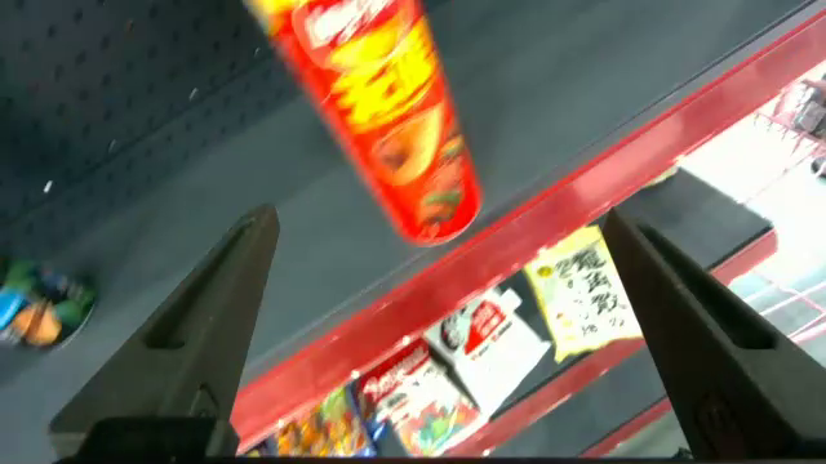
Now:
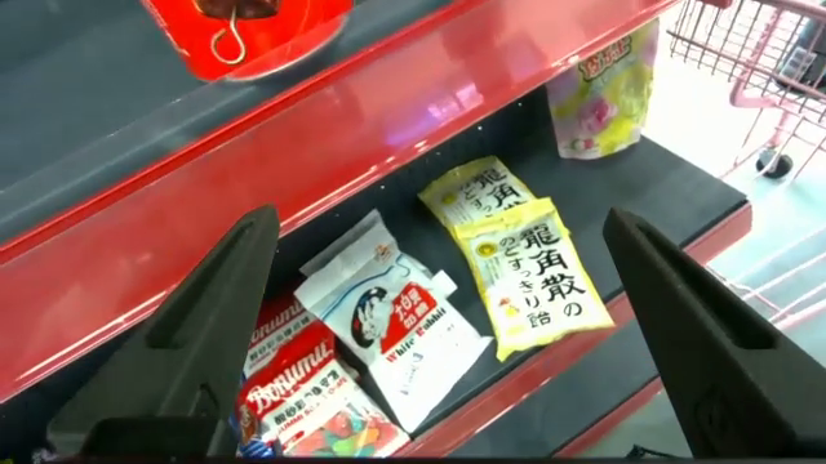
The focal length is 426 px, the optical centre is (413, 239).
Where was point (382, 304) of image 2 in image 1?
[463, 317]
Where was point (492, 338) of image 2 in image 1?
[551, 343]
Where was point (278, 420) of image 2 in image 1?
[390, 404]
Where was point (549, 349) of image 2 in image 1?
[597, 353]
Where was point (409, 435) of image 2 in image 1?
[488, 417]
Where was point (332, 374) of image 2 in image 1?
[428, 371]
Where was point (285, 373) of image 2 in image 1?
[392, 370]
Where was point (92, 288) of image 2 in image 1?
[365, 343]
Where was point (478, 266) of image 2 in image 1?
[538, 285]
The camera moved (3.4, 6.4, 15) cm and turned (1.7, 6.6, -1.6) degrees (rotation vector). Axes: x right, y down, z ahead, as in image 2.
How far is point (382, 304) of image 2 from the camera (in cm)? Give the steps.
Match in image 1: (463, 317)
Lens distortion: small
With the camera's turn undone = (463, 317) rotated by (-1.7, -6.6, 1.6) degrees = (411, 330)
Disparity in x = 411 - 382 = 29 px
Pixels from centre = 411 - 413 = -2 px
Depth = (focal length * move right - pixels from centre * move ahead) / disparity = (426 * 3.4 - (-2) * 15) / 29 = (1448.4 - (-30)) / 29 = 1478.4 / 29 = 51.0 cm
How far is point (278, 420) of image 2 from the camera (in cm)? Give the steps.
Match in image 1: (390, 404)
Lens distortion: small
With the camera's turn undone = (390, 404) rotated by (-1.7, -6.6, 1.6) degrees = (335, 420)
Disparity in x = 335 - 278 = 57 px
Pixels from centre = 335 - 413 = -78 px
Depth = (focal length * move right - pixels from centre * move ahead) / disparity = (426 * 3.4 - (-78) * 15) / 57 = (1448.4 - (-1170)) / 57 = 2618.4 / 57 = 45.9 cm
